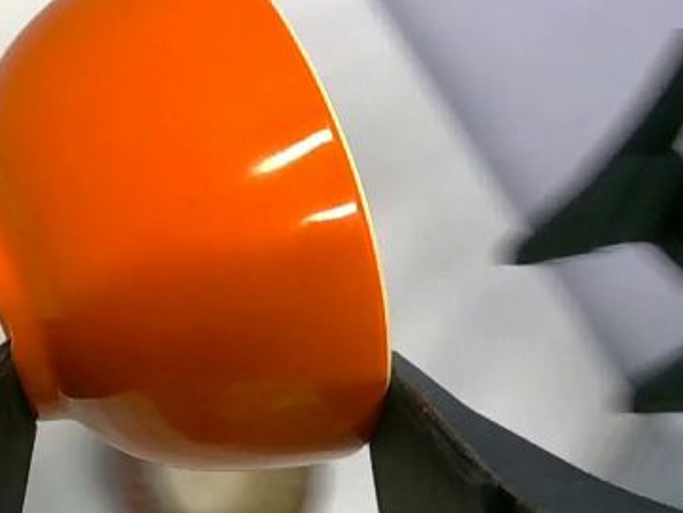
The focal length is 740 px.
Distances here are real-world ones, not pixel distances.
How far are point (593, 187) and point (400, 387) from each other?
237mm

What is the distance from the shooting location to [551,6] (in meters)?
0.80

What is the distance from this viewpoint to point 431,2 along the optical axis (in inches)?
34.14

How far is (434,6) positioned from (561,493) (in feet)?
2.78

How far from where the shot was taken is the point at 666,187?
13.63 inches

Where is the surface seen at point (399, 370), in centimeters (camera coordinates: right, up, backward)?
(1.0, -2.0, -13.1)

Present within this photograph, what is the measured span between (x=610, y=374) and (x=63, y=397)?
867mm

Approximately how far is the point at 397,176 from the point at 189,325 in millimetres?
678

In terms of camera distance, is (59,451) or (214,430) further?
(59,451)

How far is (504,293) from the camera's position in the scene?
82.4cm

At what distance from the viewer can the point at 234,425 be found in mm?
121

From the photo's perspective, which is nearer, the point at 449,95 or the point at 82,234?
the point at 82,234

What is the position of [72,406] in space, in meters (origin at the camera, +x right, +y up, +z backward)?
(-0.047, -0.026, -0.124)

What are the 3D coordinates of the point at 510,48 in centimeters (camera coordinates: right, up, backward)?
(18.0, 22.6, -83.9)

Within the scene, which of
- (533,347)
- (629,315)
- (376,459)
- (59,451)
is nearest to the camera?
(376,459)

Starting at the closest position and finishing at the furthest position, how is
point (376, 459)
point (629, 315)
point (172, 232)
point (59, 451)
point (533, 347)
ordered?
1. point (172, 232)
2. point (376, 459)
3. point (59, 451)
4. point (533, 347)
5. point (629, 315)

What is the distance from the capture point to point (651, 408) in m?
0.28

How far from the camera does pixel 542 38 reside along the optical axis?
2.682 feet

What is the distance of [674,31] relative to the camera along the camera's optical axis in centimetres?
74.8

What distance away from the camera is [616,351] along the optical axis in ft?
3.00

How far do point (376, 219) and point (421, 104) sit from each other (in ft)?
0.65

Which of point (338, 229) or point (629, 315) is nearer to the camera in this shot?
point (338, 229)

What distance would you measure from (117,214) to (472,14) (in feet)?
2.63
